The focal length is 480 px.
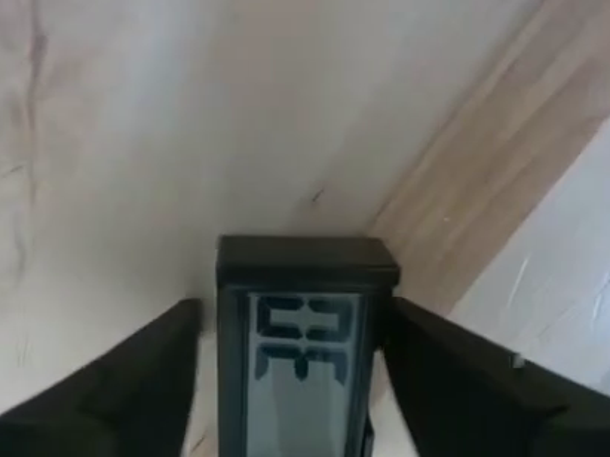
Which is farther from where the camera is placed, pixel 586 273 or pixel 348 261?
pixel 586 273

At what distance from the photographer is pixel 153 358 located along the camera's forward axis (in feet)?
0.237

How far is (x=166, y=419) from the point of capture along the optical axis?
0.077 m

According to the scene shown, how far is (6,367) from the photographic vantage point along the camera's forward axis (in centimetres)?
10.4

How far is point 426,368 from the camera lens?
8.7 centimetres

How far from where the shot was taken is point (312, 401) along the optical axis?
0.314 feet

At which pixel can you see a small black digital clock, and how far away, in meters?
(305,353), 0.092 meters

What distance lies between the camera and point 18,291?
9.9cm

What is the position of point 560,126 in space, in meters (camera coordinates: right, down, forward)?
(0.051, -0.020, 0.103)

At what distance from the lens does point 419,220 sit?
10.6 cm

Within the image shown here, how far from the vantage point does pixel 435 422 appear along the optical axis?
84 millimetres

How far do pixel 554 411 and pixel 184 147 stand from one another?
7.4 cm

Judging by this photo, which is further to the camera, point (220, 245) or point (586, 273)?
point (586, 273)

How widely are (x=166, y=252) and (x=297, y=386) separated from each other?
3.9 cm

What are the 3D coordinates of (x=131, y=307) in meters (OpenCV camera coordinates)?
(-0.039, 0.018, 0.103)

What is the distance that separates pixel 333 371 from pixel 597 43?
8.1 centimetres

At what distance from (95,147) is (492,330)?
0.318ft
